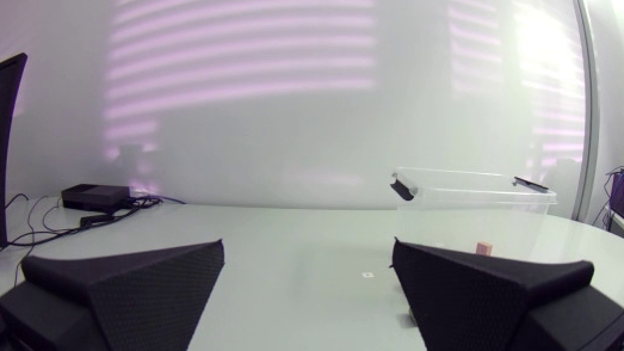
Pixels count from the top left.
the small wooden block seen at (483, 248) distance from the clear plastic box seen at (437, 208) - 122 mm
